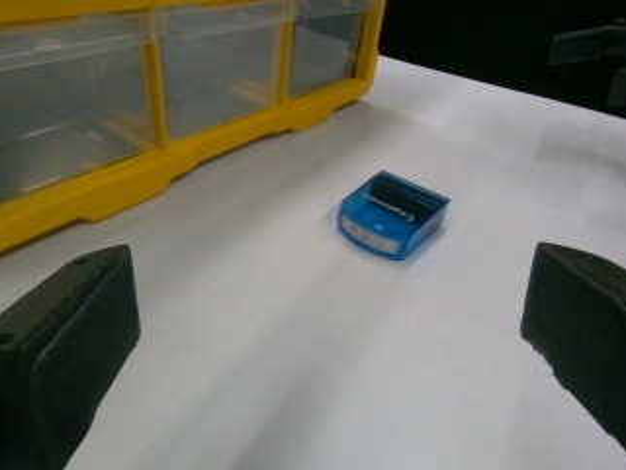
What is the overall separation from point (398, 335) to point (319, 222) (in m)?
0.09

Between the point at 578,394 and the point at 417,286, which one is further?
the point at 417,286

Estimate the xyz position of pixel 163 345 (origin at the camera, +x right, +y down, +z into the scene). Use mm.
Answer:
(-66, 49, 184)

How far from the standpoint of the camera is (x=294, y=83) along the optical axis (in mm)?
360

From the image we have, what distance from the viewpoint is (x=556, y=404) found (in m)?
0.19

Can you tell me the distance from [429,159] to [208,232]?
0.20m

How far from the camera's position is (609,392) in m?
0.08

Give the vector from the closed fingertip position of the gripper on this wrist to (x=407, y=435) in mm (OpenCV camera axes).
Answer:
(34, 71, 54)

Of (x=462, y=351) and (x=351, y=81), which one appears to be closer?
(x=462, y=351)

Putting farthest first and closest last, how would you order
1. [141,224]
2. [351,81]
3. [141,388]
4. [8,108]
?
1. [351,81]
2. [141,224]
3. [8,108]
4. [141,388]

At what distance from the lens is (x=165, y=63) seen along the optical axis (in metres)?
0.25

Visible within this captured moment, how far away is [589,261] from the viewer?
0.09m

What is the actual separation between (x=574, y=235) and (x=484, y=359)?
0.15 metres

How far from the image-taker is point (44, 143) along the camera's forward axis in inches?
8.42

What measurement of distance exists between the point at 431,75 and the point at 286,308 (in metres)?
0.45

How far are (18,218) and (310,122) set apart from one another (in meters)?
0.24

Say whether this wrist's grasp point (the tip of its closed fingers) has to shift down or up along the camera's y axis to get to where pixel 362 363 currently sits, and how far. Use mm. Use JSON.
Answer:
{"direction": "down", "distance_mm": 50}

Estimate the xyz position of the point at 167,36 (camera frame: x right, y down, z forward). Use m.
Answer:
(-0.081, -0.111, 0.231)

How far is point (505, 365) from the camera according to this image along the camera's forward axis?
0.20 metres

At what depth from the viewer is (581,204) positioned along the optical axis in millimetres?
331

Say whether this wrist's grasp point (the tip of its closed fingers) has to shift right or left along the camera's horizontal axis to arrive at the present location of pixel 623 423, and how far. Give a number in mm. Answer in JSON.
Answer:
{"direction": "right", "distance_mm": 49}

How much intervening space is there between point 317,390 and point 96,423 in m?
0.09

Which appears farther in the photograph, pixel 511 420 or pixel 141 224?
pixel 141 224

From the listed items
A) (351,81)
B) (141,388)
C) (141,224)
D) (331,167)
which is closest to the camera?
(141,388)

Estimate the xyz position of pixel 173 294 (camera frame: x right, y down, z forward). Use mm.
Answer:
(-70, 30, 209)

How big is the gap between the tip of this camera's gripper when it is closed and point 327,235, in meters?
0.15

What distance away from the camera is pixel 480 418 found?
17.8cm
